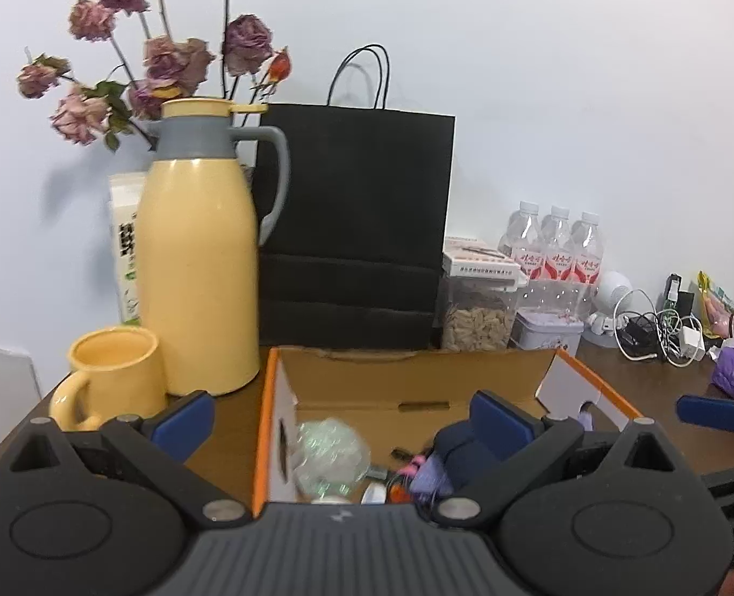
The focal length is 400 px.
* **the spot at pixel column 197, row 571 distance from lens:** 42 mm.
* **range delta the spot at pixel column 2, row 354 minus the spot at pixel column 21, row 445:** 583 mm.
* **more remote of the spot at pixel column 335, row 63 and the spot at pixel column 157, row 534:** The spot at pixel column 335, row 63.
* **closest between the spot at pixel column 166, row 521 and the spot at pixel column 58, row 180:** The spot at pixel column 166, row 521.
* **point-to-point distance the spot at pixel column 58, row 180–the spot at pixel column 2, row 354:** 464 mm.
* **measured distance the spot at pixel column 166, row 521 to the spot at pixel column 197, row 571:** 12 mm.
